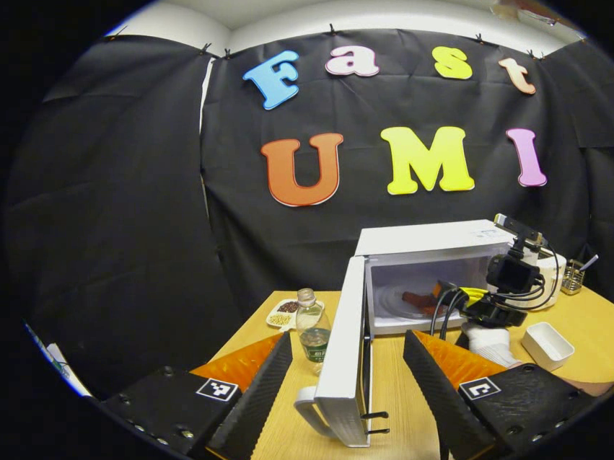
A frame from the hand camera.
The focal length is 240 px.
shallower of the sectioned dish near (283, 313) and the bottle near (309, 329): The bottle
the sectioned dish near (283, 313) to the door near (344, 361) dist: 49.7 centimeters
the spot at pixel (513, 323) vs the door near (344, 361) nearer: The door near (344, 361)
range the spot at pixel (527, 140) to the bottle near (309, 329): 109.9 centimeters
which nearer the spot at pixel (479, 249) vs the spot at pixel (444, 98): The spot at pixel (479, 249)
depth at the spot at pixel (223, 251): 89.5 centimeters
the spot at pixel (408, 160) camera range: 74.6 centimeters
